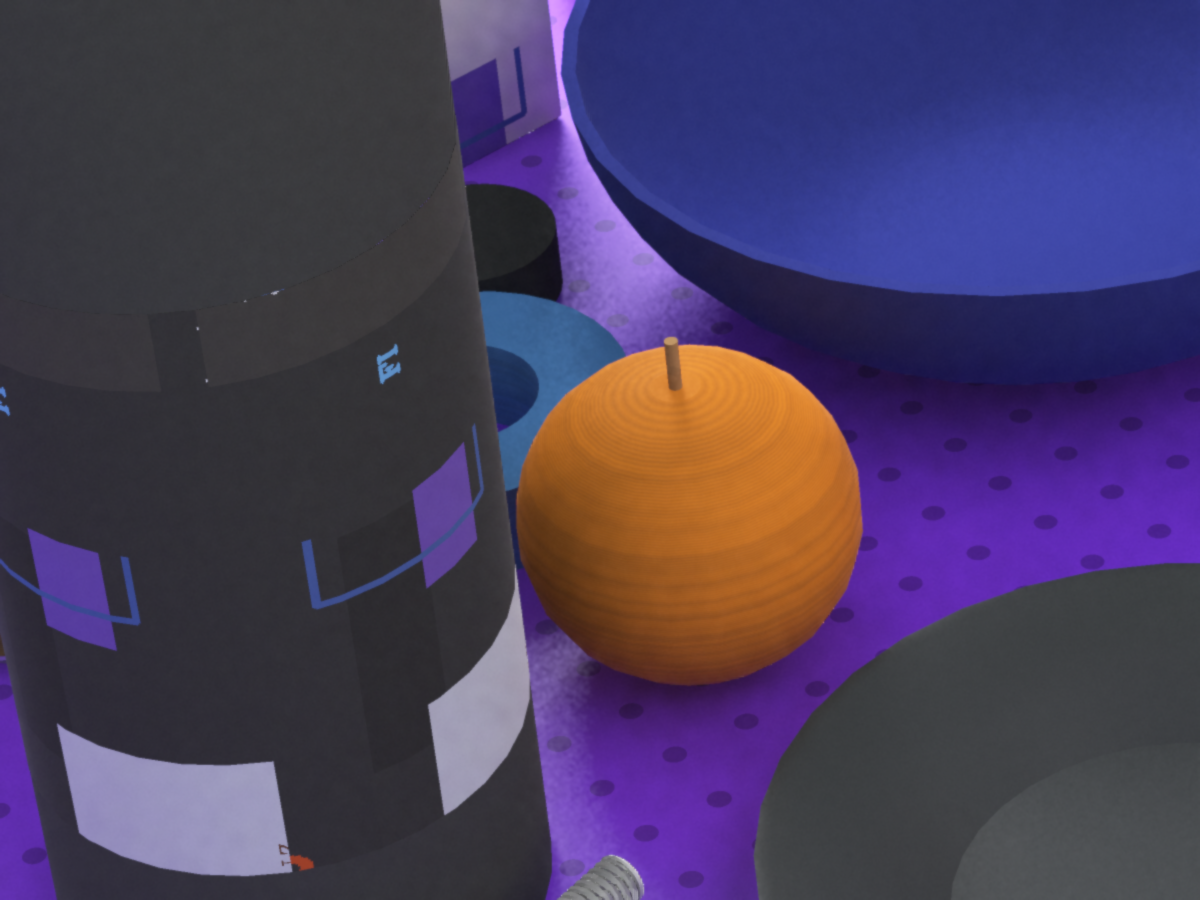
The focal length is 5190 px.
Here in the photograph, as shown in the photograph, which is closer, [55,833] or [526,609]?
[55,833]

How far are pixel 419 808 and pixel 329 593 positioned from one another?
5.2 cm

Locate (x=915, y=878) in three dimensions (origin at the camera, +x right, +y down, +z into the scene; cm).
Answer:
(5.5, 7.4, 89.7)

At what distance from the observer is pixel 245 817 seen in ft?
2.810

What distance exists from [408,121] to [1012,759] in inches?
7.43

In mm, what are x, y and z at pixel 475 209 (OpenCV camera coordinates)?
(-25, -49, 1062)

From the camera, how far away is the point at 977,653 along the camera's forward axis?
0.930 meters

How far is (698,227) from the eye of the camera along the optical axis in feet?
3.223

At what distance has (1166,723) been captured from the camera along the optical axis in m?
0.926

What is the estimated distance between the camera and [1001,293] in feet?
3.136

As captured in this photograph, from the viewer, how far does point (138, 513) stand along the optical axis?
820 millimetres

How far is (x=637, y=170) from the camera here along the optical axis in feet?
3.425

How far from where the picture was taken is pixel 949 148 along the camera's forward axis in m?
1.082

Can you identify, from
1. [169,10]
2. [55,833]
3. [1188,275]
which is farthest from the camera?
[1188,275]

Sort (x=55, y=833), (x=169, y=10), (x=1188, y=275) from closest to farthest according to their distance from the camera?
(x=169, y=10)
(x=55, y=833)
(x=1188, y=275)

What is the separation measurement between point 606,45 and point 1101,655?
0.194 metres

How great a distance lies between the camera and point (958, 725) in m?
0.922

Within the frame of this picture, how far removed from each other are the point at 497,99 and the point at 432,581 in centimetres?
26.9

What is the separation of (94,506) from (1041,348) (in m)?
0.220

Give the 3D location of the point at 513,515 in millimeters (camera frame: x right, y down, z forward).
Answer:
(-16, 12, 981)

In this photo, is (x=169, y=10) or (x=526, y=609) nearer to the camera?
(x=169, y=10)

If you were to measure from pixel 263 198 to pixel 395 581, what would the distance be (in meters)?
0.081
